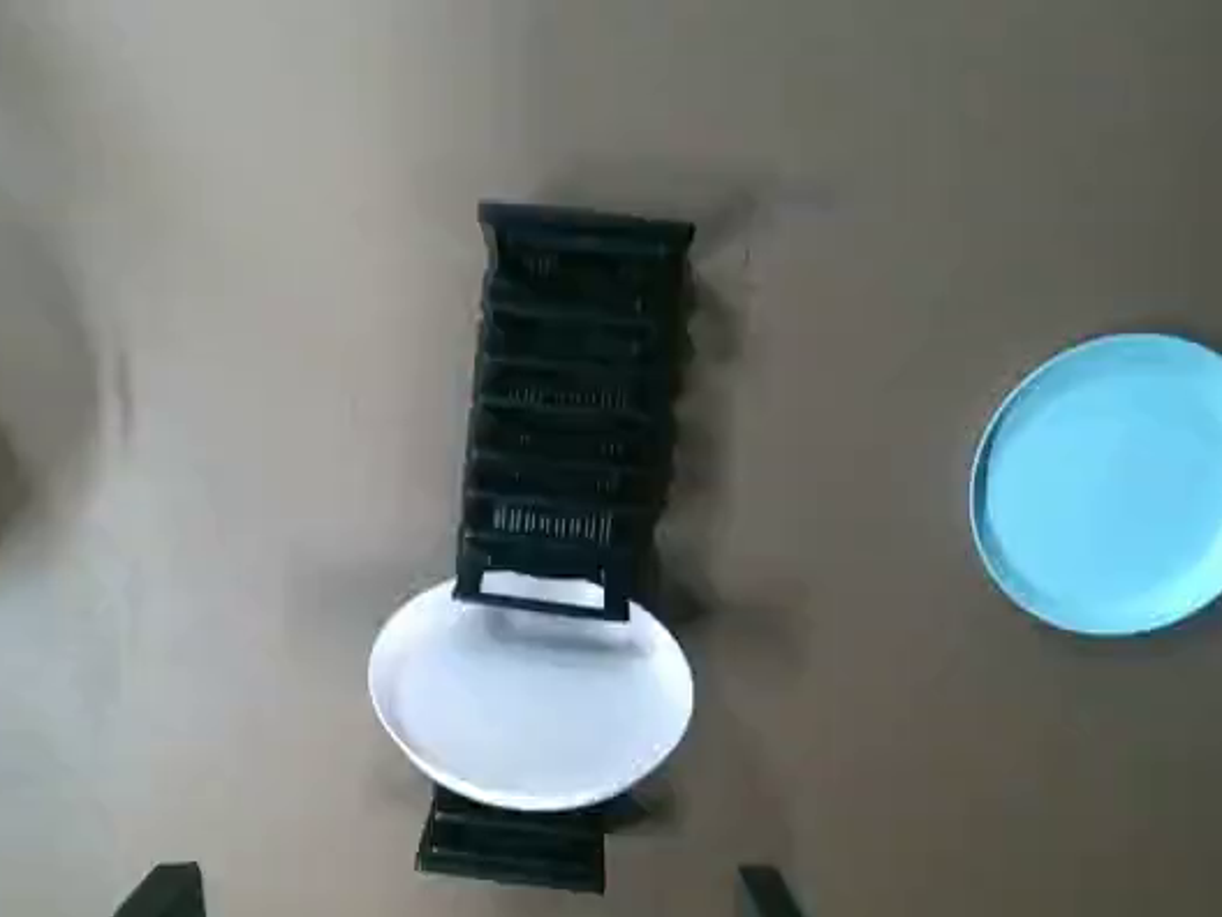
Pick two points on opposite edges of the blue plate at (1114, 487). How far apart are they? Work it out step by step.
Real span ≈ 18.6 cm
Edges: (1115, 336), (1115, 633)
Span in the image = 633 - 336 = 297 px
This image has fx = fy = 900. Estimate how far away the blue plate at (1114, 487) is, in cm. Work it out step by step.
Depth = focal length * real span / span in the image = 900 * 18.6 / 297 = 56.4 cm
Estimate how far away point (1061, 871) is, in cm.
60.9
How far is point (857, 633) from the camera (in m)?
0.59
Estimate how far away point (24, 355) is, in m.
0.59
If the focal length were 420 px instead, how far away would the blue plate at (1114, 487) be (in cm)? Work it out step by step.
Depth = focal length * real span / span in the image = 420 * 18.6 / 297 = 26.3 cm
